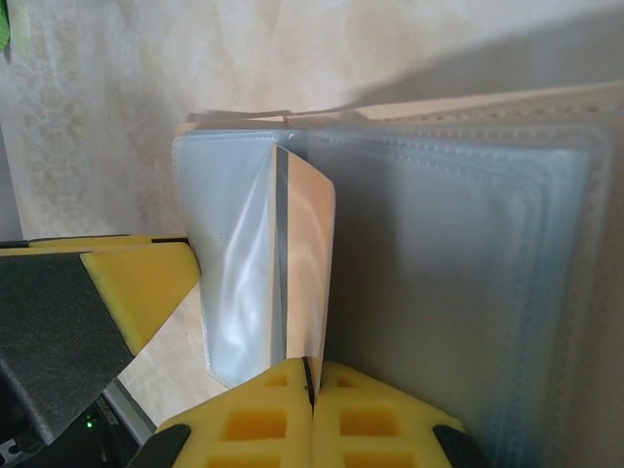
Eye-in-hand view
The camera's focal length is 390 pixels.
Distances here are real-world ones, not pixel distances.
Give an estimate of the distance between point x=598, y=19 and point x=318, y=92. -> 61 mm
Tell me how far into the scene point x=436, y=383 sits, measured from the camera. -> 89 mm
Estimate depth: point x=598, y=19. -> 60 mm
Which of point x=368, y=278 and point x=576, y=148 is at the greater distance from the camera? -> Point x=368, y=278
